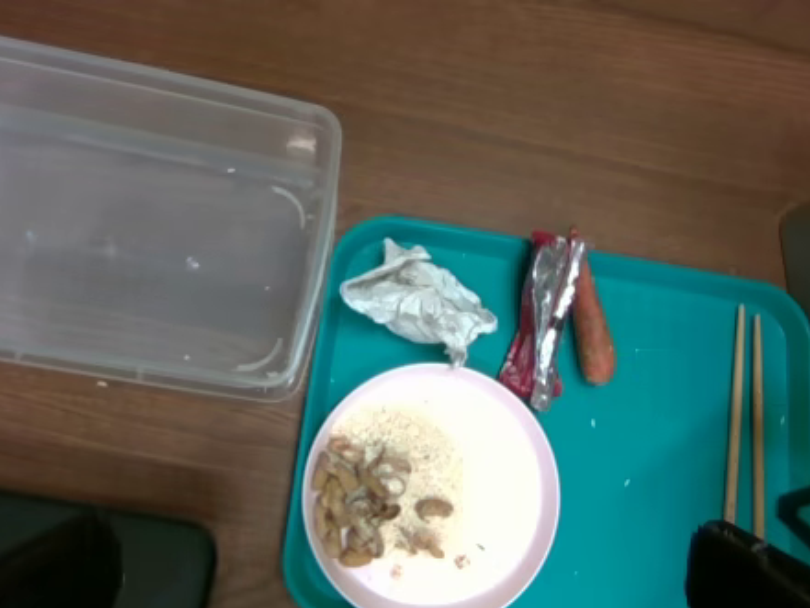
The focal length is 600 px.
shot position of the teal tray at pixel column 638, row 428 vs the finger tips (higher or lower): higher
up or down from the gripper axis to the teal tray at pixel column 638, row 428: down
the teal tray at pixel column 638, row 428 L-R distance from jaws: 7.3in right
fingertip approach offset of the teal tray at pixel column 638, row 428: 12.8in
